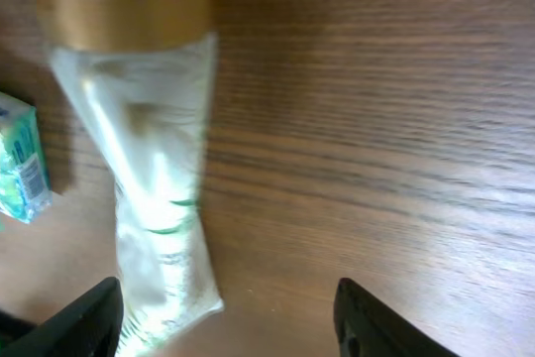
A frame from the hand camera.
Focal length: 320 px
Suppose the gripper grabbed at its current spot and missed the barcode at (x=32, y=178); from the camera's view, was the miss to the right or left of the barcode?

right

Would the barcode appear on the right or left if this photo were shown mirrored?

right

